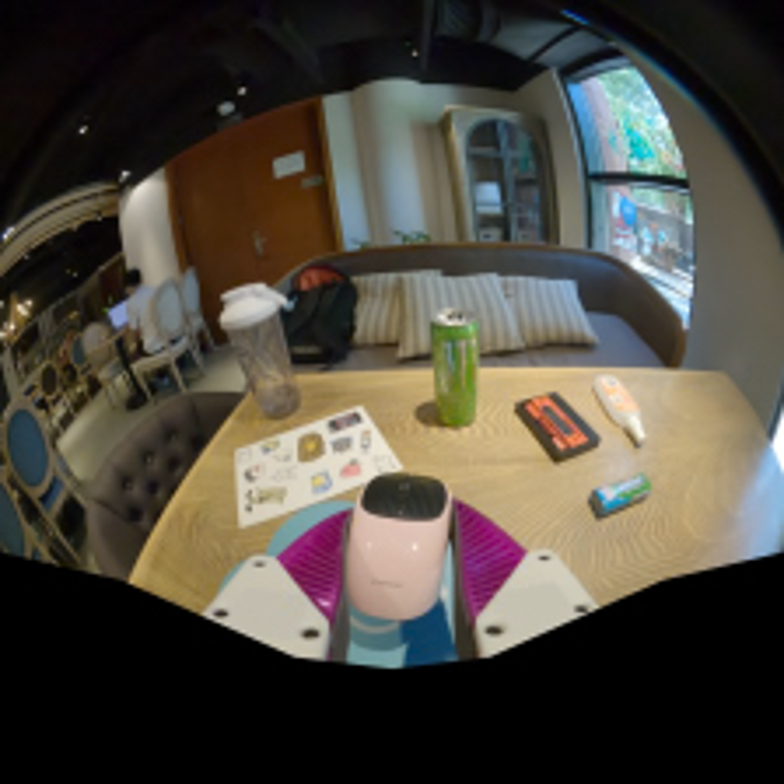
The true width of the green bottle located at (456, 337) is 51 mm.
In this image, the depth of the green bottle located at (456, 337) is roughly 339 mm.
